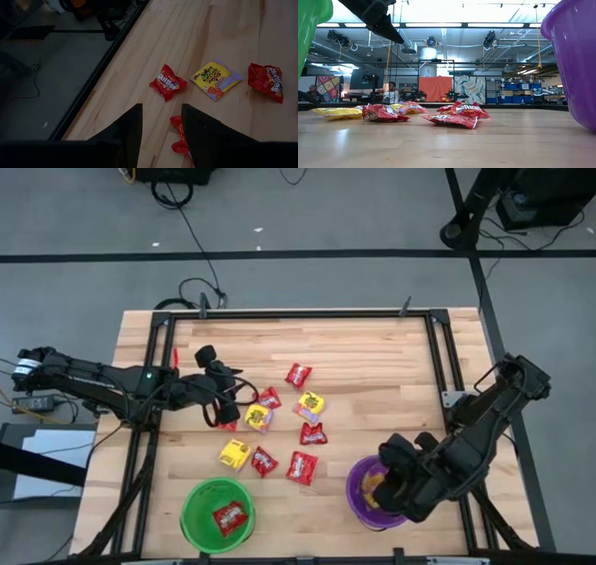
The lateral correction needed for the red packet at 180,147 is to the right.
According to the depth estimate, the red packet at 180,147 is 25.7 centimeters from the camera.
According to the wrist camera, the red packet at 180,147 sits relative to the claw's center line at 13.2 centimeters down.
